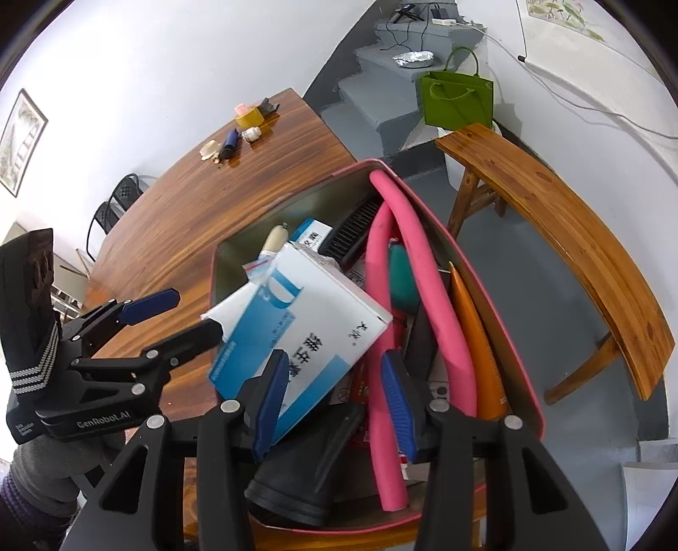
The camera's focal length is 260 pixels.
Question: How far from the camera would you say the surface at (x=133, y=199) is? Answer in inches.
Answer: 62.6 in from the camera.

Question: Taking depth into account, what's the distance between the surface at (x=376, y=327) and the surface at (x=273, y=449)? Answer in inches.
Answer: Approximately 3.7 in.

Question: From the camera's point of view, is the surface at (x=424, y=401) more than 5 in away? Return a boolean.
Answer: false

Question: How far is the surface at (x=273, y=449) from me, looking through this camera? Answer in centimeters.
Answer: About 13.0 cm.

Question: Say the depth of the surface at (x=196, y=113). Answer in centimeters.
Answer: Estimated at 138.3 cm.

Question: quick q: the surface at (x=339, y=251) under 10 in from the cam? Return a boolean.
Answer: true

